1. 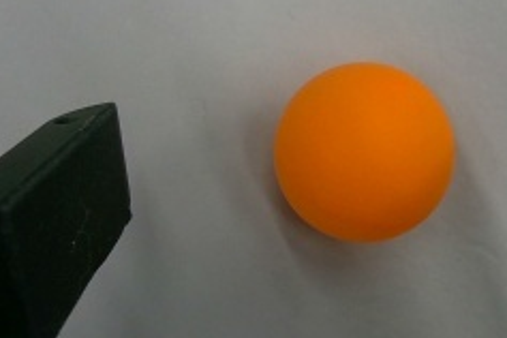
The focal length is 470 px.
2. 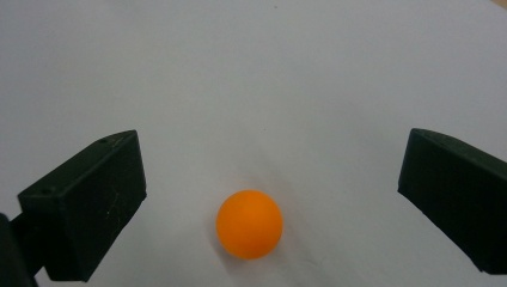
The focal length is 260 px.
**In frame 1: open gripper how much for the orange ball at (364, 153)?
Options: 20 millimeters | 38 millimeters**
38 millimeters

